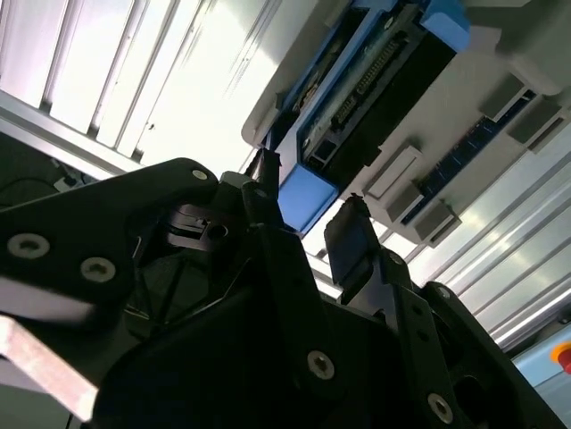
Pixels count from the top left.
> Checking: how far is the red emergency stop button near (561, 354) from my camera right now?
about 38.1 cm
